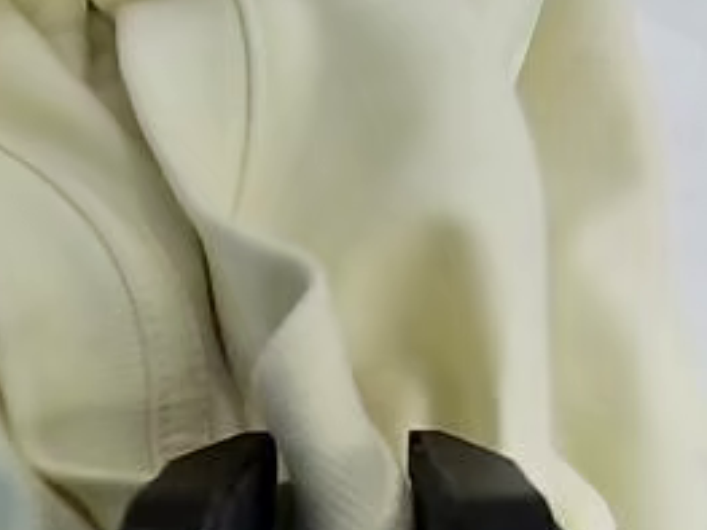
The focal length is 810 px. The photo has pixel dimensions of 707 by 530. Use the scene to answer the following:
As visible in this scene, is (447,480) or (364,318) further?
(364,318)

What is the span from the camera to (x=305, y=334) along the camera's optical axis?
0.308ft

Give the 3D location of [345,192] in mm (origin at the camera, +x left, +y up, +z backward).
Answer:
(1, 10, -113)

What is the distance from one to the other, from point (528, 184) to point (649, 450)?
45 millimetres

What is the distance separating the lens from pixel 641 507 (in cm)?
12.1

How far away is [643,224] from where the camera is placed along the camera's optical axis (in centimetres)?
14.1

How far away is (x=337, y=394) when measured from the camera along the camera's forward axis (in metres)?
0.090

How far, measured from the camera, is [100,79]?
124 mm

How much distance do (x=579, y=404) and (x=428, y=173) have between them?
43 mm

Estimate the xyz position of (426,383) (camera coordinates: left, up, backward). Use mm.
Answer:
(-10, -16, -107)

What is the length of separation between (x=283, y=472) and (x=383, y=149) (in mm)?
47

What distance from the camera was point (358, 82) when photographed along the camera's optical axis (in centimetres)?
11.8

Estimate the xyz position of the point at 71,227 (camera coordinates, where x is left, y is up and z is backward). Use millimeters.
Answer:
(37, 5, -109)

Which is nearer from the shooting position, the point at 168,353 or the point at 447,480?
the point at 447,480

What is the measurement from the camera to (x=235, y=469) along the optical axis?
79mm

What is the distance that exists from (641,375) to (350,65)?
0.063 meters

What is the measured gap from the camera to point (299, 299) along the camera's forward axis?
3.89 inches

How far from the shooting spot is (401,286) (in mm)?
109

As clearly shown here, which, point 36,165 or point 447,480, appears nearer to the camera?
point 447,480

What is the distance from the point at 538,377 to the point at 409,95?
42 millimetres
